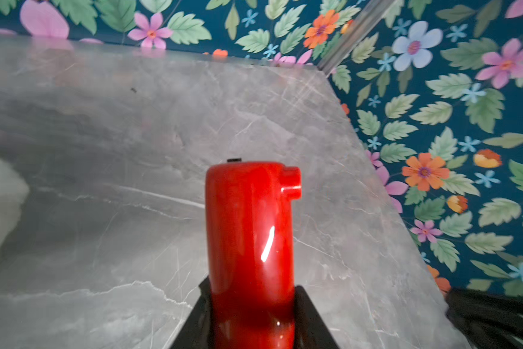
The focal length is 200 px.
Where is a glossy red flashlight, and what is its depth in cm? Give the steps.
Pixel: (251, 191)
Edge pixels: (208, 261), (292, 261)
Size in pixels = 292 − 208 = 84 px
Actual size ≈ 3.0 cm
Distance from the camera = focal length × actual size / size in pixels = 200 × 3.0 / 84 = 7.1 cm
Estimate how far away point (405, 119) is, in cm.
48.2
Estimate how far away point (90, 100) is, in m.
0.245
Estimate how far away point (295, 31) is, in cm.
45.2
